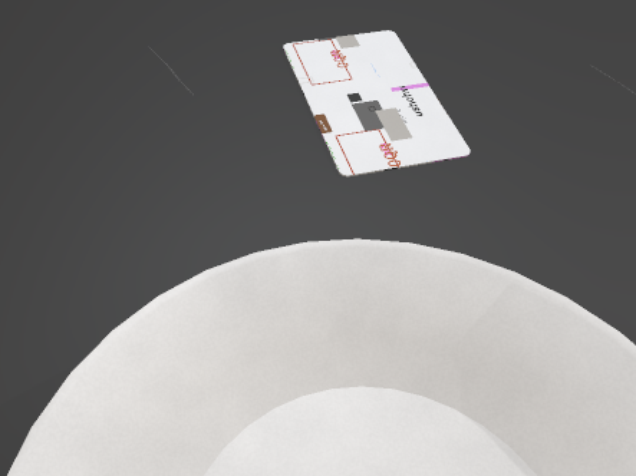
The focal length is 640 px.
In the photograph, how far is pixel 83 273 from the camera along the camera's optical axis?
0.671 ft

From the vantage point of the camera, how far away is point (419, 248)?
19.3 centimetres

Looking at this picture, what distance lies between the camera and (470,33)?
30.9 centimetres

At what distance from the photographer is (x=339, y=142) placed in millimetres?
253

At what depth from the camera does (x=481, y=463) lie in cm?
17.3

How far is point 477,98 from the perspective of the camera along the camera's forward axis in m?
0.28

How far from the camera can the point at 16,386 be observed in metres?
0.18

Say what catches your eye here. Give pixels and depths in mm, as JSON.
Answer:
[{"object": "plate", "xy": [372, 417], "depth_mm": 178}, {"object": "card", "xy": [372, 103], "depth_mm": 269}]

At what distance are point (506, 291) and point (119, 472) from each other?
4.58 inches

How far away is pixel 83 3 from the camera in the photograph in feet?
0.99

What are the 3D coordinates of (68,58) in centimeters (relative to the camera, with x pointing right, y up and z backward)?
(-10.9, 7.9, -27.5)

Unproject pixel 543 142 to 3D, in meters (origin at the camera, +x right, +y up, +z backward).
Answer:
(0.090, 0.038, -0.263)
